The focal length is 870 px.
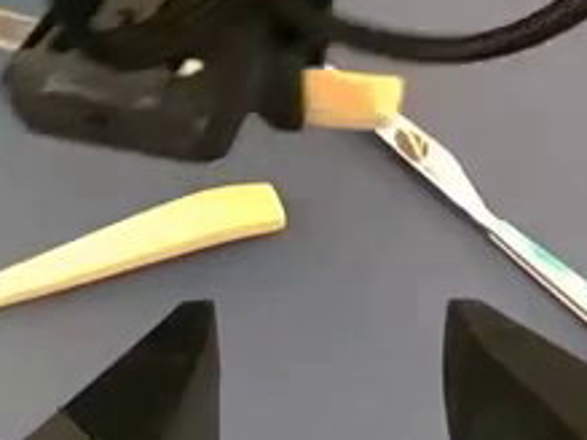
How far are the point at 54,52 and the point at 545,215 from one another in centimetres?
19.4

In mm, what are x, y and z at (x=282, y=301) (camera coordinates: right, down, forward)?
(-4, 27, 295)

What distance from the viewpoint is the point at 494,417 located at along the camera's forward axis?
8.9 cm

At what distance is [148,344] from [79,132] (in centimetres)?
11.3

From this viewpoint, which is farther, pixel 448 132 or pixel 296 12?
pixel 448 132

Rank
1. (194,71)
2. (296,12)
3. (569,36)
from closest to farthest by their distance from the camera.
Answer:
(194,71) → (296,12) → (569,36)

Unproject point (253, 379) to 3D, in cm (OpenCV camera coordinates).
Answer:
(-1.3, 5.1, 28.0)

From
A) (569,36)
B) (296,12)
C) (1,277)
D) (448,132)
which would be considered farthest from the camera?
(569,36)

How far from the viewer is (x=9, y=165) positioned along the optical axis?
0.32m

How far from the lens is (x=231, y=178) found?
1.050 feet

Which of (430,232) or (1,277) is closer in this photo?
(1,277)

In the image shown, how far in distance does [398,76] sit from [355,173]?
0.164ft

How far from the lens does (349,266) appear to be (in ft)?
1.00

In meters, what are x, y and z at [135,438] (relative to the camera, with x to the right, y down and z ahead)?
(-0.013, 0.018, 0.070)

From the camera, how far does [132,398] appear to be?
7.8cm

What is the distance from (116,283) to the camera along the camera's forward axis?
29.6 centimetres

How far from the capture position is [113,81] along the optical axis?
0.607 feet

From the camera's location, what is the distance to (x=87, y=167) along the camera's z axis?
0.32m

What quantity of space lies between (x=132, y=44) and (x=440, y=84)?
18.6cm

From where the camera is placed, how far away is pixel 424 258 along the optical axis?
306 millimetres

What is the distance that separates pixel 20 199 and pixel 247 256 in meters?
0.09

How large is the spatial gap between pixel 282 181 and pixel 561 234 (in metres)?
0.10

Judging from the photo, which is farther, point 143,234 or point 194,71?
point 143,234
